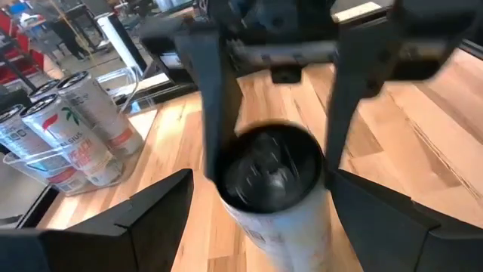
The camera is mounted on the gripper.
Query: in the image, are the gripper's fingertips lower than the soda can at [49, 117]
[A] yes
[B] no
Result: [A]
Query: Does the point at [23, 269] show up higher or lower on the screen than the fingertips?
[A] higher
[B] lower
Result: [B]
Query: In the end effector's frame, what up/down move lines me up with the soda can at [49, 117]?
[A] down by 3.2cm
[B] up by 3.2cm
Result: [A]
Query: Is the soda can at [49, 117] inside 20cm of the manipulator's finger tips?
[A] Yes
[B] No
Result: [B]
